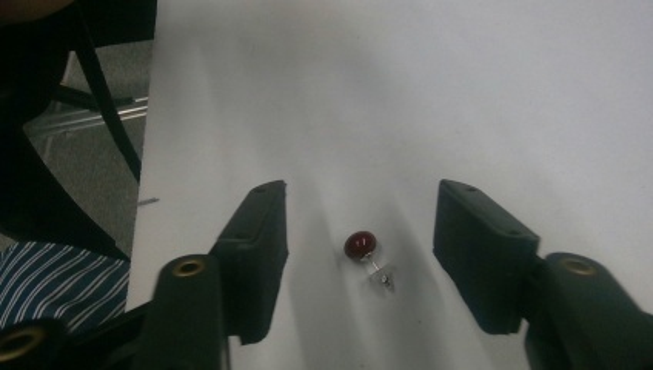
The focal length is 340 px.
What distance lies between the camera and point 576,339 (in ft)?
0.161

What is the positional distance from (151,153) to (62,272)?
0.376 ft

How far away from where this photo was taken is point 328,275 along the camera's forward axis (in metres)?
0.115

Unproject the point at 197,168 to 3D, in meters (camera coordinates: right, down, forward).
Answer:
(-0.054, -0.007, 0.140)

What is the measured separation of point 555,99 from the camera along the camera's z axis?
14.8 centimetres

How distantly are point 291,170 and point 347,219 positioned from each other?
0.031m

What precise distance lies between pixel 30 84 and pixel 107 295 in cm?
12.2

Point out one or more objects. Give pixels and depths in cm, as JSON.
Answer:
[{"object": "red earring", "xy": [362, 247], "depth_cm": 11.1}]

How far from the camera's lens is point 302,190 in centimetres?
13.3

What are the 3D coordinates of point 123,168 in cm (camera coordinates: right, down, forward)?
(-55.1, -4.3, 90.8)

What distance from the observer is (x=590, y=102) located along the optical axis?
146 millimetres

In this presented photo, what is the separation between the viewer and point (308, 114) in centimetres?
15.2

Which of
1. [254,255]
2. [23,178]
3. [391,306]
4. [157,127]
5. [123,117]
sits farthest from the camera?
[123,117]

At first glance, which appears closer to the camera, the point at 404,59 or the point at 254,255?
the point at 254,255

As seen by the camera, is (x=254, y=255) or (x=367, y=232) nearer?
(x=254, y=255)

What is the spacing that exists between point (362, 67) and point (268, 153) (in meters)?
0.066

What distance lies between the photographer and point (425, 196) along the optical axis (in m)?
0.128

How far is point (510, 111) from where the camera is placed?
0.146 meters
